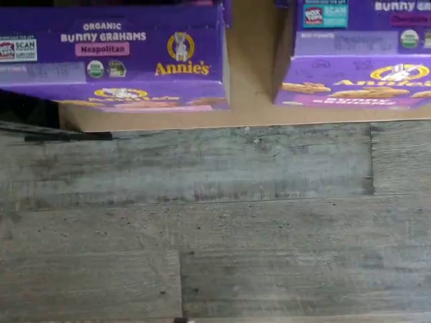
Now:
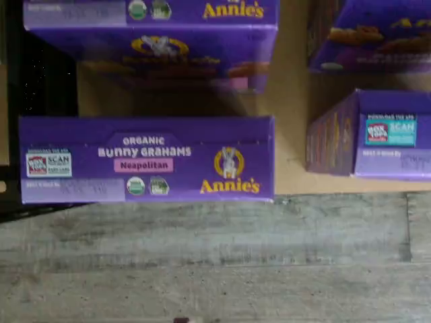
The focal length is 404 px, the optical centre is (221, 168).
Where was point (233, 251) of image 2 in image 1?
[207, 188]
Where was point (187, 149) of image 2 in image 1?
[142, 33]
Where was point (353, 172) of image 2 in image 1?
[293, 55]
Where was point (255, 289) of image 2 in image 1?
[227, 223]
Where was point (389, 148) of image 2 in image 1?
[324, 30]
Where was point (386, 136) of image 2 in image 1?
[322, 19]
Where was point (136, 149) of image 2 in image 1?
[95, 34]
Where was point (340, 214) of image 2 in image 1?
[307, 152]
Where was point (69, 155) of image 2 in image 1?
[34, 40]
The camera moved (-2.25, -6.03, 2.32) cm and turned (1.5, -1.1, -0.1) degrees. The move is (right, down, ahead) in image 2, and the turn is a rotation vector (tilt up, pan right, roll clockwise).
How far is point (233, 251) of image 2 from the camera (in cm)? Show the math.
Same point in image 1: (207, 188)
Lens distortion: small
With the camera's turn undone = (207, 188) rotated by (-1.5, 1.1, 0.1) degrees = (215, 199)
Parallax in y = 199 − 251 = -52 px
Pixels from centre = 199 − 168 = 31 px
Depth = (focal length × move down − pixels from centre × move ahead) ÷ parallax = (404 × (-6.03) − 31 × 2.32) ÷ (-52) = (-2436.12 − 71.92) ÷ (-52) = -2508.04 ÷ (-52) = 48.2 cm
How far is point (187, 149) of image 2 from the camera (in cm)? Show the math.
Same point in image 1: (142, 33)
Lens distortion: small
With the camera's turn undone = (142, 33) rotated by (-1.5, 1.1, 0.1) degrees = (151, 45)
Parallax in y = 45 − 149 = -104 px
Pixels from centre = 45 − 168 = -123 px
Depth = (focal length × move down − pixels from centre × move ahead) ÷ parallax = (404 × (-6.03) − (-123) × 2.32) ÷ (-104) = (-2436.12 − (-285.36)) ÷ (-104) = -2150.76 ÷ (-104) = 20.7 cm
